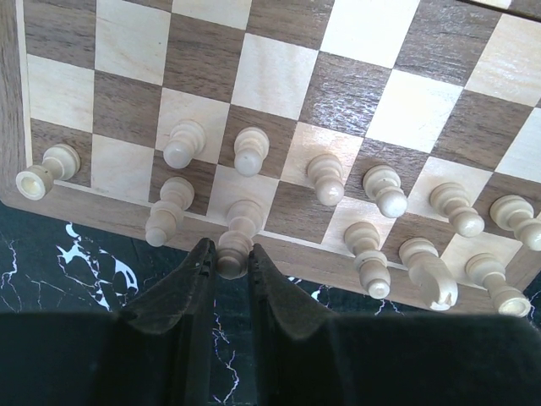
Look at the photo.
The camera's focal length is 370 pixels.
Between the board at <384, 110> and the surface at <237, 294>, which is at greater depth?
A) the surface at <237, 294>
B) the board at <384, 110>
A) the surface at <237, 294>
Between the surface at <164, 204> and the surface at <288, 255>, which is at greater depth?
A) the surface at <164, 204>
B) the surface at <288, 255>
B) the surface at <288, 255>
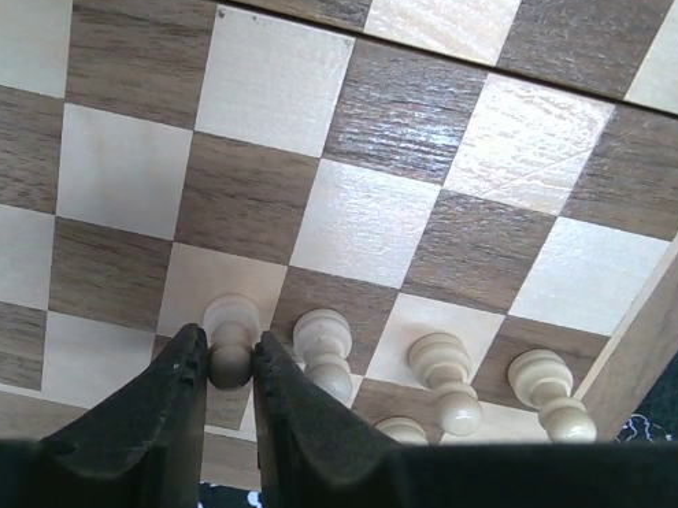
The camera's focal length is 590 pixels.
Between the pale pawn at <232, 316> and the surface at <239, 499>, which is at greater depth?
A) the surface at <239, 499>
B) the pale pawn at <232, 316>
A) the surface at <239, 499>
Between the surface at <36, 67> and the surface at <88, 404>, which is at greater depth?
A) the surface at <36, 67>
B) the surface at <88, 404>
B) the surface at <88, 404>
